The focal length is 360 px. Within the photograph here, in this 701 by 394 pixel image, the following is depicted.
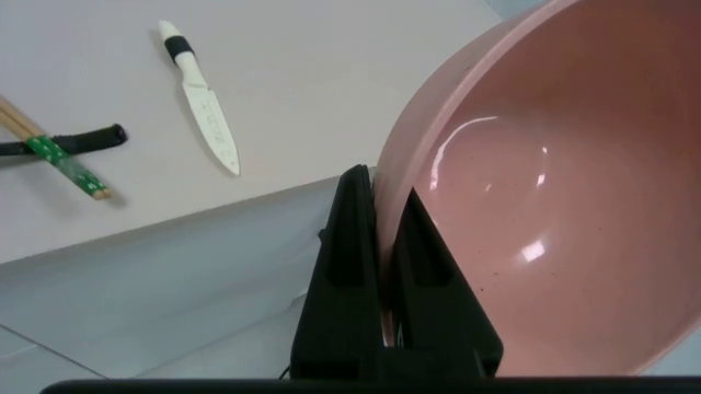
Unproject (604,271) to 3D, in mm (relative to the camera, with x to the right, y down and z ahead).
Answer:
(108, 30, 150)

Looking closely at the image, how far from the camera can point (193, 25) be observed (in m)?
0.257

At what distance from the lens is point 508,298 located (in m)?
0.157

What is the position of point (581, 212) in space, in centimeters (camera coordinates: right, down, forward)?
(10.0, 0.5, 15.3)

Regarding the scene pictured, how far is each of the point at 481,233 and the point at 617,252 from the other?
0.056 metres

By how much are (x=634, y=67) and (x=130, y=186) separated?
0.731ft

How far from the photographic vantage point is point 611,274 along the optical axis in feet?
0.489

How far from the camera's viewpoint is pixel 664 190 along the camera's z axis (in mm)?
139

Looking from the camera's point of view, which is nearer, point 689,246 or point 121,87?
point 689,246

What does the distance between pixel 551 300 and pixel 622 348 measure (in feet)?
0.098

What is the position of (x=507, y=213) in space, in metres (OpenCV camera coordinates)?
(0.070, 0.006, 0.157)

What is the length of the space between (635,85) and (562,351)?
4.28 inches

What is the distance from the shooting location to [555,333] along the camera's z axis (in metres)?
0.151

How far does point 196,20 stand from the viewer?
0.858 feet

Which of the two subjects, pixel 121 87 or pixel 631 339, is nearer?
pixel 631 339

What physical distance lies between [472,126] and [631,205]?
0.243 feet

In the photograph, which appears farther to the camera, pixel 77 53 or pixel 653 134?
pixel 77 53

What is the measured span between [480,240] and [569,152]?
0.171 ft

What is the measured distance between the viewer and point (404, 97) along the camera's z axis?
1.034ft

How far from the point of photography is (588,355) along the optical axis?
0.475ft

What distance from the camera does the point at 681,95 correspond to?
0.125 metres
